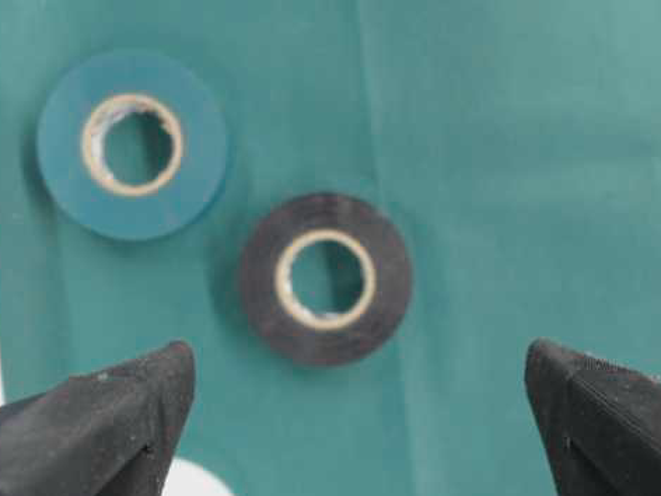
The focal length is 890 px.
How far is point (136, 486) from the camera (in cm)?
13.9
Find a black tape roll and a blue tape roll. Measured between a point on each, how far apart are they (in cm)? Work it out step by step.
Black tape roll: pixel (308, 336), depth: about 34.7 cm
Blue tape roll: pixel (146, 76), depth: about 34.2 cm
Difference in the image plane: about 11.8 cm
Depth difference = 34.7 - 34.2 = 0.5 cm
Straight-line distance = sqrt(difference in the image plane^2 + depth difference^2) = sqrt(11.8^2 + 0.5^2) = 11.8 cm
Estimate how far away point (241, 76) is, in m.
0.36
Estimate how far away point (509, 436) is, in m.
0.37
